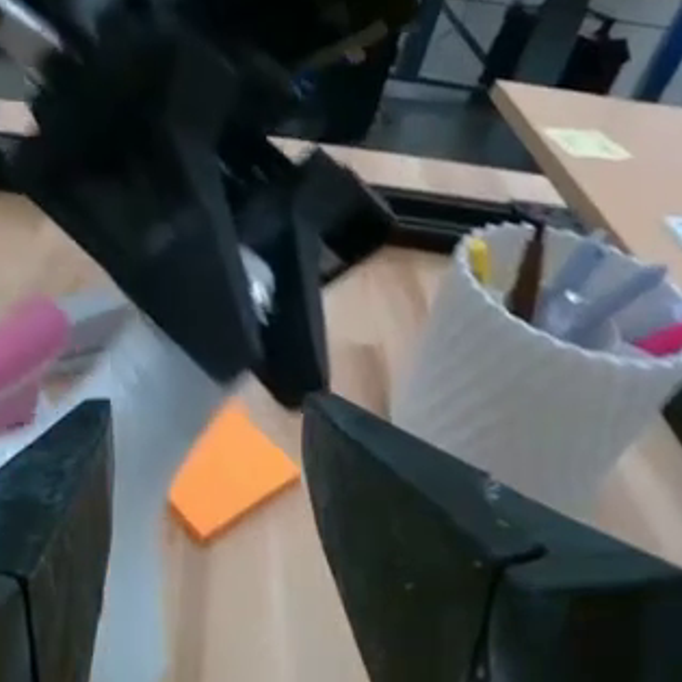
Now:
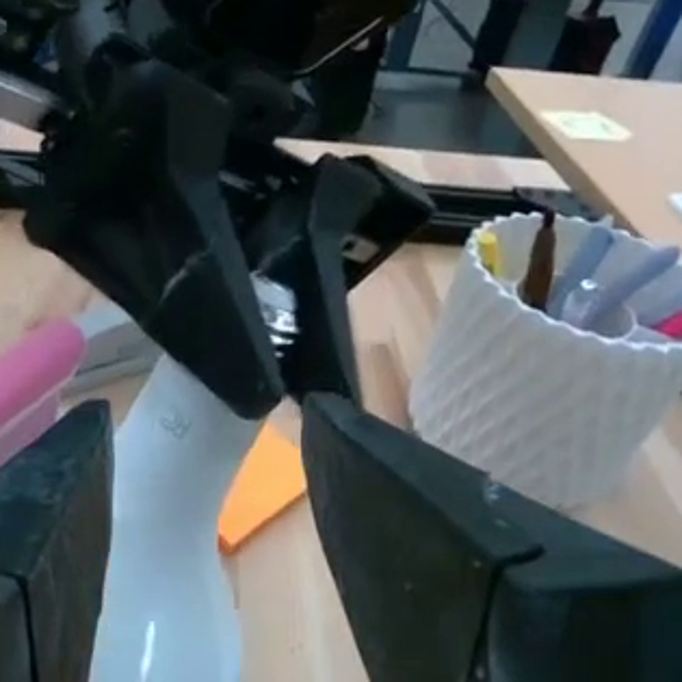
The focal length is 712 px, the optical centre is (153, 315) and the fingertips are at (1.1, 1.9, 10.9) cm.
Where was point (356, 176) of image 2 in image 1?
[339, 178]
